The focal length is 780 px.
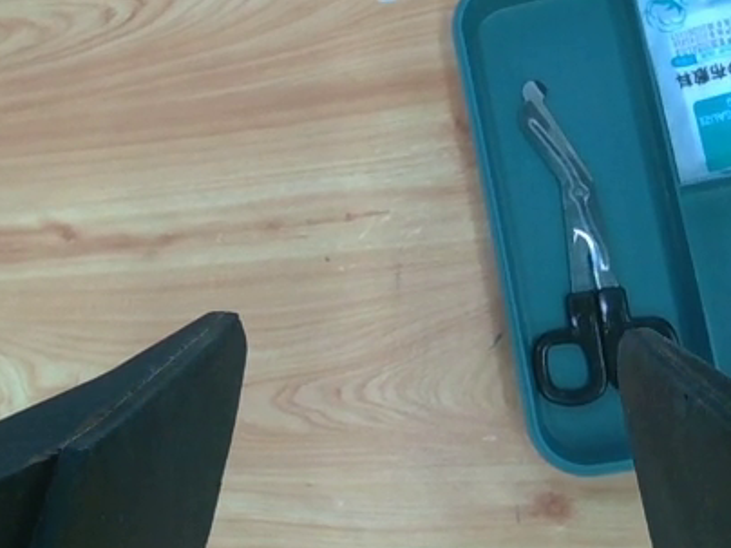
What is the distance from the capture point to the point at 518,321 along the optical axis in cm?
32.6

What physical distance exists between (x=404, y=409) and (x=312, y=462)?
0.163 feet

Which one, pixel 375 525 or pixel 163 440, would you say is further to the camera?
pixel 375 525

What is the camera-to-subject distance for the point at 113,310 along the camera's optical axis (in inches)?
15.64

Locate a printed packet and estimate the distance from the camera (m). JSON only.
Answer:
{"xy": [721, 64], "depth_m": 0.322}

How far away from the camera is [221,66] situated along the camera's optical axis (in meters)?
0.392

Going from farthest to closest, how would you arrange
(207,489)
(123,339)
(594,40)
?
(123,339) → (594,40) → (207,489)

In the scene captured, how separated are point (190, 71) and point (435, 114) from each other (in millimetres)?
128

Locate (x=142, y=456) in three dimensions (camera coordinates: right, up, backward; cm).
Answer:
(-2.8, -2.3, -10.3)

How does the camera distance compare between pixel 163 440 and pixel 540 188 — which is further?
pixel 540 188

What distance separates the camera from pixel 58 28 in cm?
41.8

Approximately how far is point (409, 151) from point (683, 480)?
0.271 metres

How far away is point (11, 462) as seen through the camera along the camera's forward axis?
0.082 meters

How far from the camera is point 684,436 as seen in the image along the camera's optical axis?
0.350 ft

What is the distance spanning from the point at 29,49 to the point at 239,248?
0.532 feet

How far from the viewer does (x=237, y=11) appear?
0.392 m

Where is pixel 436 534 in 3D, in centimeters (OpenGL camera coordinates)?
(3.2, -11.5, -34.8)

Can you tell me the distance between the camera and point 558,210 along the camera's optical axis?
0.343 meters
